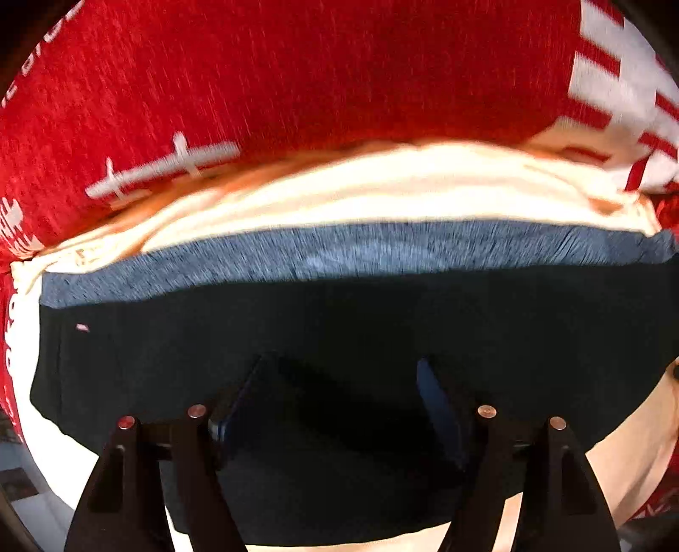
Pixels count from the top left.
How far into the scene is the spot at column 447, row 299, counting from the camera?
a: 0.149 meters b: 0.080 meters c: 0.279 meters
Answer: a
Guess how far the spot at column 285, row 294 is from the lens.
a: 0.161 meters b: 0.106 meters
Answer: a
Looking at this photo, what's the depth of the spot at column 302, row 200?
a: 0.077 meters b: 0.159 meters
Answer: b
